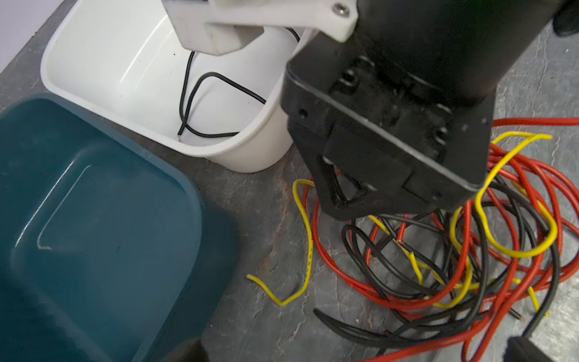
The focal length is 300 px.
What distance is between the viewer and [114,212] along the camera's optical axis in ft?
1.023

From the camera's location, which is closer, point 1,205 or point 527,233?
point 527,233

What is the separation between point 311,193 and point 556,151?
0.595 ft

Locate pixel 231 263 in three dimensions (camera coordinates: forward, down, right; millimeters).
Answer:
(233, 57, -40)

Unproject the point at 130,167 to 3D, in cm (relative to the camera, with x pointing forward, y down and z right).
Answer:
(32.1, -1.1, -14.4)

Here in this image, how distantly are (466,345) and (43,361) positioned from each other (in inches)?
11.52

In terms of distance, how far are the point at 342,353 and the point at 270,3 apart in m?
0.193

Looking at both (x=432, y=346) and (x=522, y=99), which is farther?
(x=522, y=99)

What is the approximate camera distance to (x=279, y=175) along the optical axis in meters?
0.260

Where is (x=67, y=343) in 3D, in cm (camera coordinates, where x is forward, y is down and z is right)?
(27.3, 12.0, -16.8)

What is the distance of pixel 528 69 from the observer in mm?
204

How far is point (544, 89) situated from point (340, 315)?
0.715 ft

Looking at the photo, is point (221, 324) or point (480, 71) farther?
point (221, 324)

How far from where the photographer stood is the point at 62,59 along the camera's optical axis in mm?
320

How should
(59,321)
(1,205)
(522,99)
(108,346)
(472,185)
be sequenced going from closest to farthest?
(472,185)
(522,99)
(108,346)
(59,321)
(1,205)

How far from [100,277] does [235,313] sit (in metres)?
0.132

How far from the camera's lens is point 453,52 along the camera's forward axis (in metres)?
0.075

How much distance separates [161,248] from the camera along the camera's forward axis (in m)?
0.278

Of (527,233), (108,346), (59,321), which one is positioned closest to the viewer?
(527,233)

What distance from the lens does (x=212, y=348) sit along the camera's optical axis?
0.236m

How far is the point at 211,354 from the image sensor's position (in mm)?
235

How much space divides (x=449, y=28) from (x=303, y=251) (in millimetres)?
183

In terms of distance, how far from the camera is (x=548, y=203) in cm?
17.1
